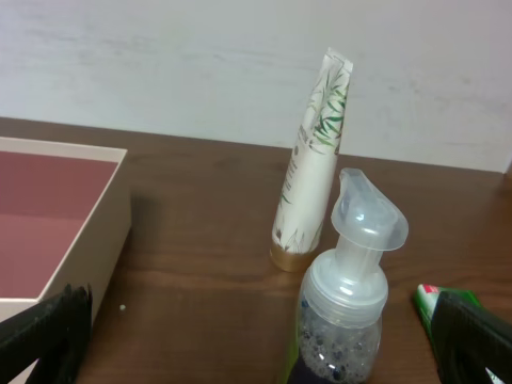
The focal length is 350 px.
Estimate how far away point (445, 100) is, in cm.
59.7
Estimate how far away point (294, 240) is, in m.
0.335
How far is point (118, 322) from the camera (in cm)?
27.7
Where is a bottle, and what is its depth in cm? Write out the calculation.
Location: (342, 293)
Edge pixels: (307, 273), (386, 293)
Span in the image = sqrt((386 - 307)^2 + (293 - 273)^2) = 81 px
Physical span ≈ 4.1 cm
Distance = focal length * physical span / span in the image = 350 * 4.1 / 81 = 17.7 cm
